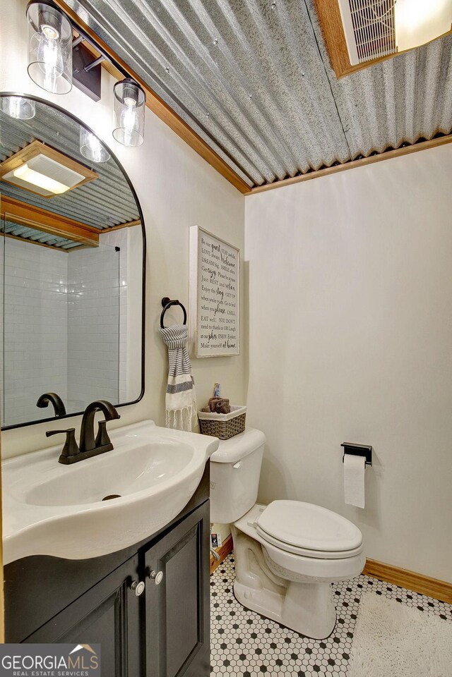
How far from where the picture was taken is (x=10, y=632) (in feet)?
1.93

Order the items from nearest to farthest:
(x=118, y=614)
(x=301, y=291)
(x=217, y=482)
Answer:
(x=118, y=614), (x=217, y=482), (x=301, y=291)

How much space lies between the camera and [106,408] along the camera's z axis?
3.16ft

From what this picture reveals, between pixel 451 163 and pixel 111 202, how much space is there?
1.66 meters

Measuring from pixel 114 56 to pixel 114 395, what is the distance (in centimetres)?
123

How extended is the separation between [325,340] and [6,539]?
172 cm

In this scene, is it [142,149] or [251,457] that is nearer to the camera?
[142,149]

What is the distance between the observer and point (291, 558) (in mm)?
1399

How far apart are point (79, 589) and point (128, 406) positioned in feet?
2.11

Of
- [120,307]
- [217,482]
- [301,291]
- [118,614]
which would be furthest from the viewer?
[301,291]

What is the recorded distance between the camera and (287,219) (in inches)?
81.4

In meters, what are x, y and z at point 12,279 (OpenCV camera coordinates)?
(-0.59, -0.16, 0.91)

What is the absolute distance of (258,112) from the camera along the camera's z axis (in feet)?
4.90

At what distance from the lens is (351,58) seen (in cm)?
119

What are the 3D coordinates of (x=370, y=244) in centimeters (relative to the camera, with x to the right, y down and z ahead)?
(81, -53, 184)

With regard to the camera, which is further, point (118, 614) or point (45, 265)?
point (45, 265)

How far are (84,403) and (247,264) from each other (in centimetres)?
145

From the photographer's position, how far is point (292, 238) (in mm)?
2055

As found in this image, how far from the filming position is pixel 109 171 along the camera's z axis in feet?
3.94

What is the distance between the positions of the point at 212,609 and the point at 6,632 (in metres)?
1.34

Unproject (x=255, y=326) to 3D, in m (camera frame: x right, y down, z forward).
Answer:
(0.19, -0.08, 2.17)

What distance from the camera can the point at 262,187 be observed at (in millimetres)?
2146

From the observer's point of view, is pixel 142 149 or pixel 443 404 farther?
pixel 443 404
